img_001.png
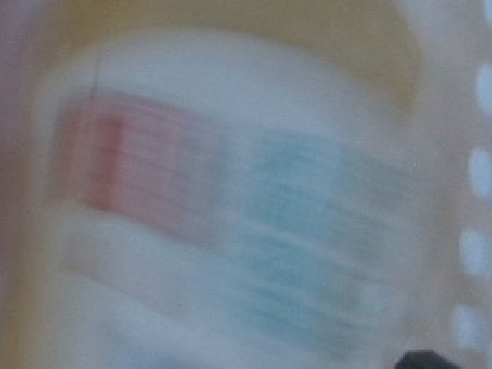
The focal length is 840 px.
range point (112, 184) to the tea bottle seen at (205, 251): 2.5 cm
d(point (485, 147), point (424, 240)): 2.4 cm
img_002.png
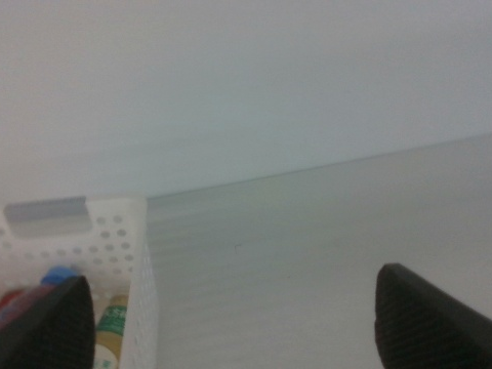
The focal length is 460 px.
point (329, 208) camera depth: 60.3 cm
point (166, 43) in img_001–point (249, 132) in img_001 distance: 2.5 cm
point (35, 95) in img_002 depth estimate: 52.7 cm
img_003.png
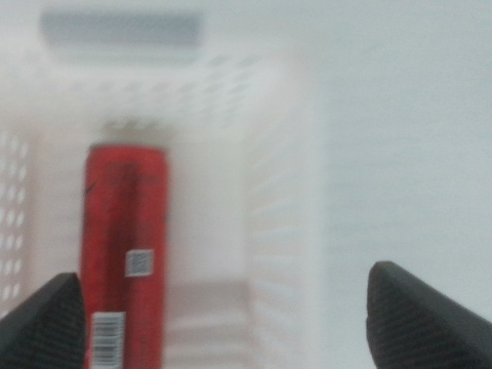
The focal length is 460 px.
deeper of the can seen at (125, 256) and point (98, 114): Point (98, 114)
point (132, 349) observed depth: 24.7 cm
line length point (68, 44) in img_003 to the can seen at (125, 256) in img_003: 11.4 cm
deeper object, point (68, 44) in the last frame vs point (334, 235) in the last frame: Point (334, 235) in the last frame
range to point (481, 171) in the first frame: 19.3 cm
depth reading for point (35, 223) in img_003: 31.5 cm
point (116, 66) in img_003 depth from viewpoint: 24.3 cm
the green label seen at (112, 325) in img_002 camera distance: 40.5 cm
